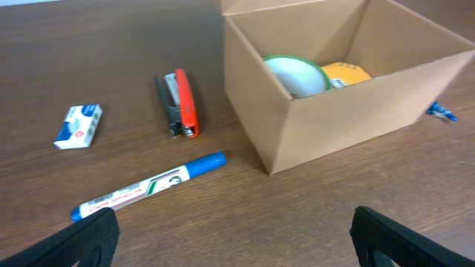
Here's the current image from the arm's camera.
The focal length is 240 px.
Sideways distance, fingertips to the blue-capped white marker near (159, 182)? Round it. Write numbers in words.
Left seven centimetres.
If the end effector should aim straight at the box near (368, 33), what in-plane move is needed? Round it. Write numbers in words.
Right seventeen centimetres, then up five centimetres.
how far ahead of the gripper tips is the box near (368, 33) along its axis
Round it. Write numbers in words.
Twenty-six centimetres.
